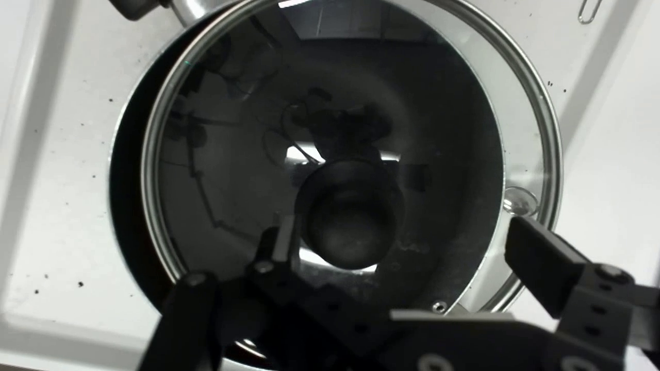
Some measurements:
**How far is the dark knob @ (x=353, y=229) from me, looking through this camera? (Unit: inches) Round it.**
Around 7 inches.

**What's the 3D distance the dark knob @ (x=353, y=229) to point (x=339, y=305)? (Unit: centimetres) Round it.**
Just about 8 centimetres.

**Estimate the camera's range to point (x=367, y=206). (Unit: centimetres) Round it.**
Maybe 17 centimetres.

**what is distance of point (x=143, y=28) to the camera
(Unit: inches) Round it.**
Roughly 11 inches from the viewpoint.

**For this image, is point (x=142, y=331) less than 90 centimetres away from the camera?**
yes

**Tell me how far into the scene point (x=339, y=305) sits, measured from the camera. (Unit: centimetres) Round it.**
Close to 9 centimetres.

